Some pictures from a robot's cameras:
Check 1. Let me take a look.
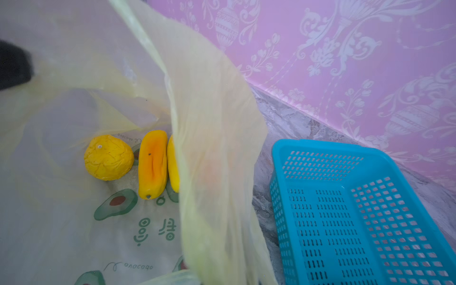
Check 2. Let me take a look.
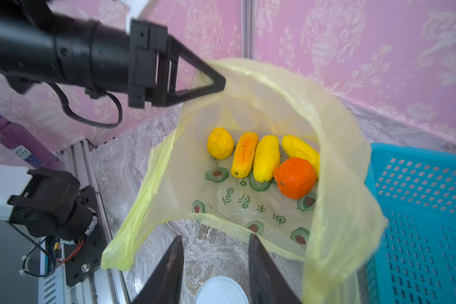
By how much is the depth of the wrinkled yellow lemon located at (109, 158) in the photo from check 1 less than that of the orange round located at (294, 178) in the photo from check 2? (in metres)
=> 0.074
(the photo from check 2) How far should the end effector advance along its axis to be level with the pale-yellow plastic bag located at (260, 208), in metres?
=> 0.199
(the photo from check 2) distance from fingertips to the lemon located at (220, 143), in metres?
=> 0.326
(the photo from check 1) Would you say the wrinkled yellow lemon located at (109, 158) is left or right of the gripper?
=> left
